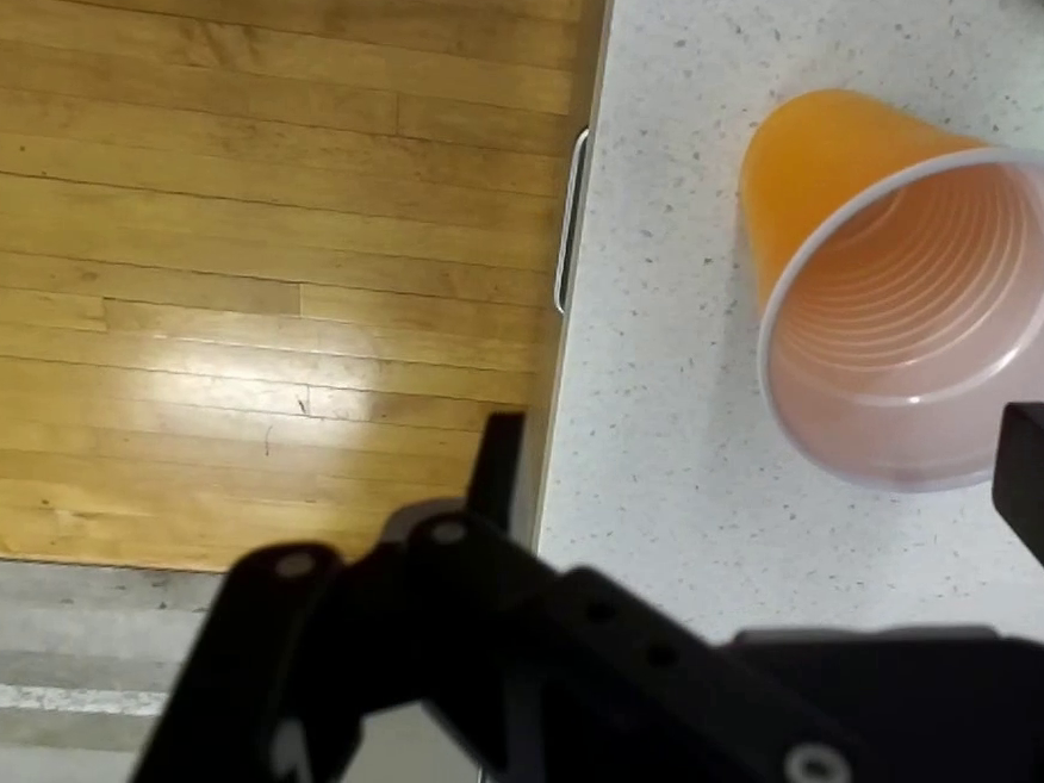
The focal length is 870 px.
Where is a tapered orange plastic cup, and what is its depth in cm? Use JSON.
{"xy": [955, 260], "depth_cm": 26.9}
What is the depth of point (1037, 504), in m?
0.15
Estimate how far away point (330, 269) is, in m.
1.24
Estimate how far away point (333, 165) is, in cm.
116.0
